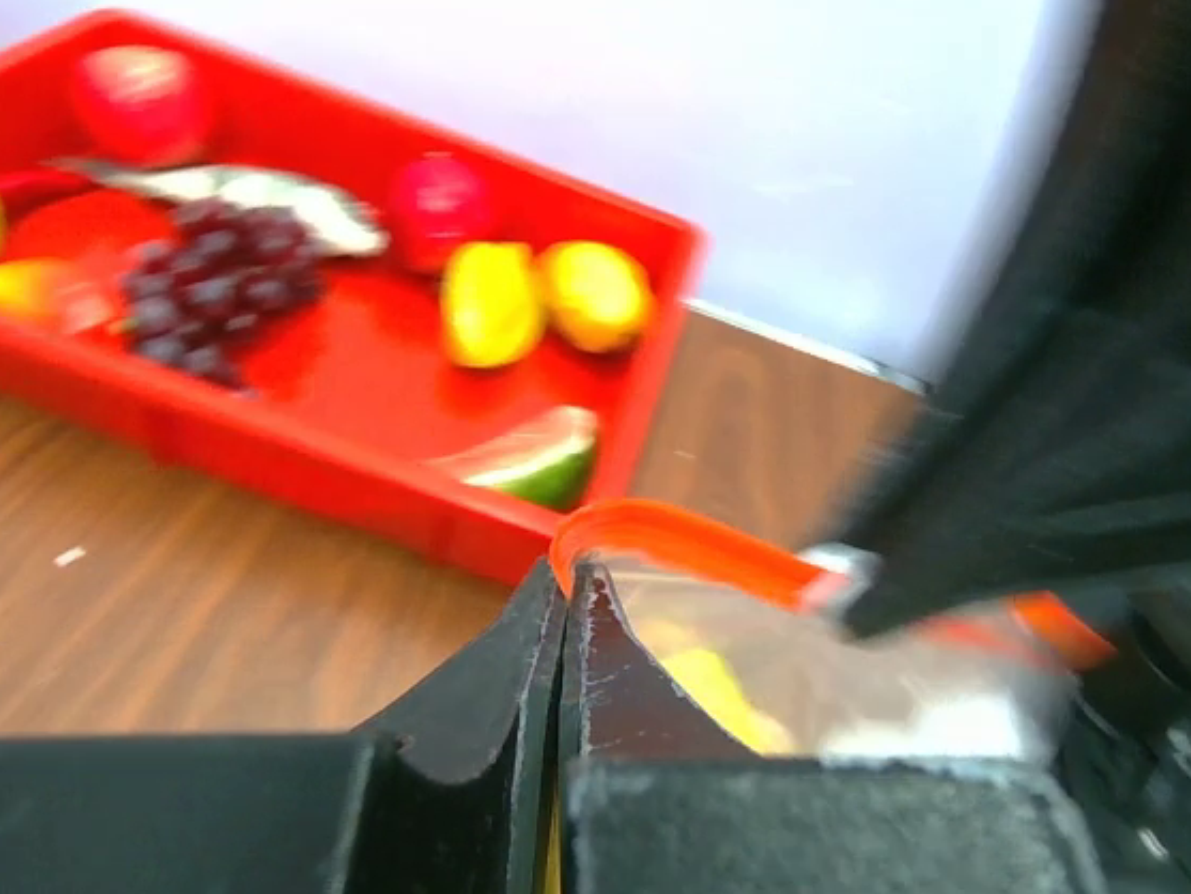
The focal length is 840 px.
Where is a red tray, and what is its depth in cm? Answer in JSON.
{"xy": [360, 403], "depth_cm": 48.1}
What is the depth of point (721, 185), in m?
0.629
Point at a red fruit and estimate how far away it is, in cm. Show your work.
Location: (142, 103)
Edges: (141, 45), (141, 165)
Span in pixels = 165 − 45 = 120 px
Actual span ≈ 7.5 cm
Depth = focal length × actual span ÷ span in pixels = 840 × 7.5 ÷ 120 = 52.5 cm
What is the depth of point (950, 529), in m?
0.140
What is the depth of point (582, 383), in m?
0.540
